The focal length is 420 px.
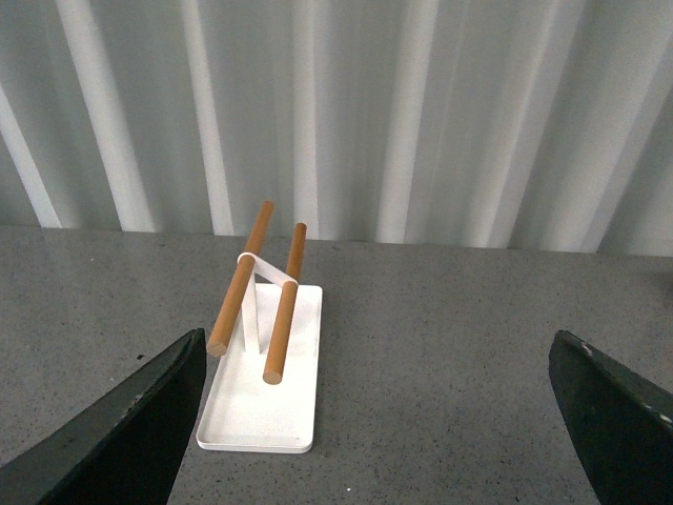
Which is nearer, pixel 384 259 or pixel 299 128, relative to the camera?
pixel 299 128

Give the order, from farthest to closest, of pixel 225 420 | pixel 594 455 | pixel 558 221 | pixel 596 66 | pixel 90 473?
pixel 558 221
pixel 596 66
pixel 225 420
pixel 594 455
pixel 90 473

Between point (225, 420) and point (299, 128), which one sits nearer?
point (225, 420)

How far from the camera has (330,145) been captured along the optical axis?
62.5cm

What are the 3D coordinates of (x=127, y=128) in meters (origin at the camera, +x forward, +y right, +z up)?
(0.614, -0.307, 0.191)

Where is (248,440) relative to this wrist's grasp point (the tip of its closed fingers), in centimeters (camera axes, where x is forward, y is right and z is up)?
(29.0, -9.1, -14.9)

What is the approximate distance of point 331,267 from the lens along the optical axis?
654mm

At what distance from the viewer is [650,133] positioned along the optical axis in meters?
0.610

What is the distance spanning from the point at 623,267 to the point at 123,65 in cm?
83.1

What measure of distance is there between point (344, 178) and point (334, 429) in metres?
0.393

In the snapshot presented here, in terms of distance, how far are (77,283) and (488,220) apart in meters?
0.635

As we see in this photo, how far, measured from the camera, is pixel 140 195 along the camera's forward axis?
0.674 metres

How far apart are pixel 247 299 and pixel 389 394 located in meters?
0.181

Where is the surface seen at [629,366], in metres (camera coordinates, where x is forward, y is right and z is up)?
(0.497, 0.351, -0.129)

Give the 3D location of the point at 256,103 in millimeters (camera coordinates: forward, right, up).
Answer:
(614, -117, 227)

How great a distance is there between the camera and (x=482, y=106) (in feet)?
2.012

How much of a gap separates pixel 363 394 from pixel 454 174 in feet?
1.293

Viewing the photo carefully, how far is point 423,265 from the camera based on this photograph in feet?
2.206

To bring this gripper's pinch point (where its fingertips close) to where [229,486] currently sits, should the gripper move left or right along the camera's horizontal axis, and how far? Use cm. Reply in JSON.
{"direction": "left", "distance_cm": 9.9}

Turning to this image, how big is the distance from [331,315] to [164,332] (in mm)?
209

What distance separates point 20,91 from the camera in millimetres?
591

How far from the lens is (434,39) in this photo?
533 mm

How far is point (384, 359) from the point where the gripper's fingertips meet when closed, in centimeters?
40.3

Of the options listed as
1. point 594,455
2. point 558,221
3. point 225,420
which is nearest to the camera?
point 594,455

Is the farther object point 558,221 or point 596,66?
point 558,221

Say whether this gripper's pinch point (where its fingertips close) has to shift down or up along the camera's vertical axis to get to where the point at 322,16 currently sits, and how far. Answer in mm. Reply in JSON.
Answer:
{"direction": "up", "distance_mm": 323}

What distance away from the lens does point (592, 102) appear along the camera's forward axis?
60.3 centimetres
